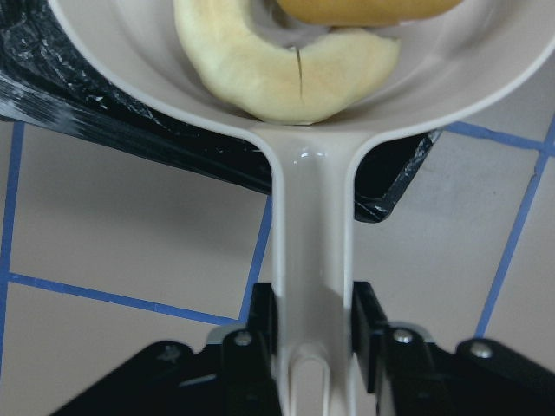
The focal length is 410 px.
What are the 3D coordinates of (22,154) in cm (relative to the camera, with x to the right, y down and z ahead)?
(-23.8, -4.7, 36.6)

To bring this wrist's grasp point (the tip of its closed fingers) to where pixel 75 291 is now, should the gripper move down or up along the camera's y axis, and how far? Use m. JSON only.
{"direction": "down", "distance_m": 0.044}

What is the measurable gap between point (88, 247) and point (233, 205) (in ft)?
0.471

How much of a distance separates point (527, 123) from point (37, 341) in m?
0.514

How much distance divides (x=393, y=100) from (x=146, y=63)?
0.383 feet

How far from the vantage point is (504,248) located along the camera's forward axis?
39.2cm

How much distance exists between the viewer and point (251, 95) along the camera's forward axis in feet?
0.580

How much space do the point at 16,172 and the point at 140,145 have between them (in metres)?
0.181

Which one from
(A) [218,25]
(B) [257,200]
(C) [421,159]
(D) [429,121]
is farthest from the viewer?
(B) [257,200]

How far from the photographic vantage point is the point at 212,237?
1.260ft

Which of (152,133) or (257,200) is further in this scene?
(257,200)

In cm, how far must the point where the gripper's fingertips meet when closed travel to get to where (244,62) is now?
10.6

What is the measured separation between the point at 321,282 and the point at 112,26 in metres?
0.136

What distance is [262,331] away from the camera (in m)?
0.120

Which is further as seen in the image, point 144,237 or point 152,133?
point 144,237

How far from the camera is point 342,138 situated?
6.06 inches

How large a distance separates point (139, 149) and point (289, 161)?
0.152 meters

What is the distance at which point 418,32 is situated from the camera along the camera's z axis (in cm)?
20.1

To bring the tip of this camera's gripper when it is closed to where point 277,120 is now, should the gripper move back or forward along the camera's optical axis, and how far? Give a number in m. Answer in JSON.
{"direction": "forward", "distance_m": 0.024}

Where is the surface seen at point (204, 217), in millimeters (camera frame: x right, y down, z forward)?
(-75, 10, 380)

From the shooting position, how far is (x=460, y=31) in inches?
7.83

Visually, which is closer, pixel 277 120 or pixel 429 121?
pixel 429 121

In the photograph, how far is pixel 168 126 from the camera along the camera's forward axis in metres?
0.270

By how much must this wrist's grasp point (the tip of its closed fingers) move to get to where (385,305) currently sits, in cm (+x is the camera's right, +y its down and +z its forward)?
(8.8, 5.9, 24.2)

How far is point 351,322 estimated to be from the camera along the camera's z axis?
5.91 inches

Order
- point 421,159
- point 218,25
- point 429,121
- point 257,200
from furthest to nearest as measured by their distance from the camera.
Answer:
point 257,200
point 421,159
point 218,25
point 429,121

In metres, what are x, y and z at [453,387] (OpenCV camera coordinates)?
(0.038, 0.041, 0.090)
